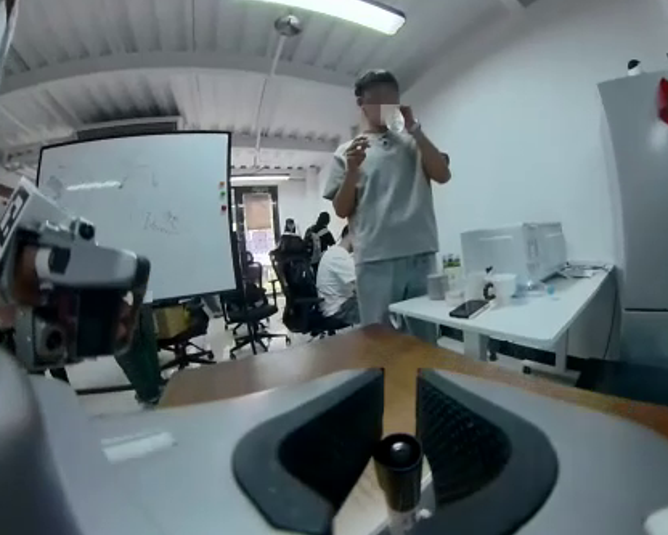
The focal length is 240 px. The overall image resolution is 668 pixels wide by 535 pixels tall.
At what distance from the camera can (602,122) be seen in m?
0.48

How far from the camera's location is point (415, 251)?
98.5 cm

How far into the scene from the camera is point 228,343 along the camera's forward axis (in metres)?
3.06

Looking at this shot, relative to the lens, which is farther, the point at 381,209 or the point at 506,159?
the point at 506,159

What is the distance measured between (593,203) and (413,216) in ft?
3.60

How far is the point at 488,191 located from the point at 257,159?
156.23 inches

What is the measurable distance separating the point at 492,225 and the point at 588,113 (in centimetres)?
102.5

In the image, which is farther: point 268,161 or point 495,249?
point 268,161

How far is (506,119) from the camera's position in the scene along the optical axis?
49.49 inches

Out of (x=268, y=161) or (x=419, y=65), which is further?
(x=268, y=161)

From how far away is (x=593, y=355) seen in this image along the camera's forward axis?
880 mm

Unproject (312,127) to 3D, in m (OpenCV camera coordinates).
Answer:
(-0.440, -2.255, 3.677)

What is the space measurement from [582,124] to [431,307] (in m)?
1.43

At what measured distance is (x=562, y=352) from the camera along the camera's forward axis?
3.394 feet

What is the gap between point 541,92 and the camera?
37.61 inches

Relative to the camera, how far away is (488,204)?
1.54 m

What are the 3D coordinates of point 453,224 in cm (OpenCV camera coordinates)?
(103.6, -38.2, 191.4)

